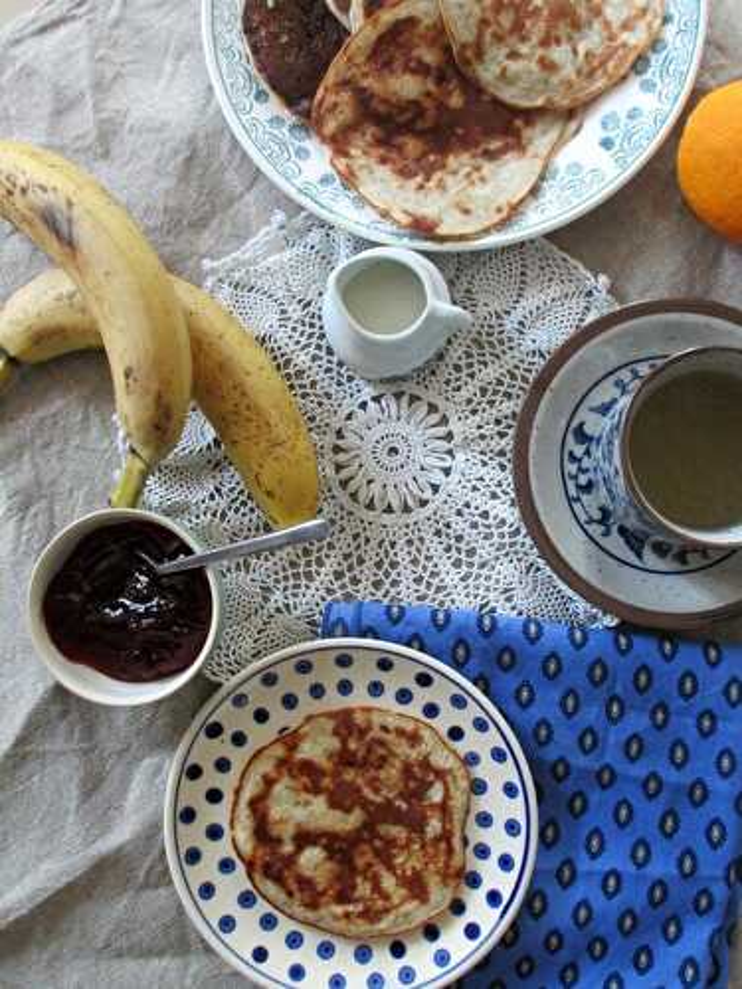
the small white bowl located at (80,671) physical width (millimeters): 95
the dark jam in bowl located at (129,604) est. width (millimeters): 81
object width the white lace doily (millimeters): 276
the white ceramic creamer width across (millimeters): 73
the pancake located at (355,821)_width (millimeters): 118
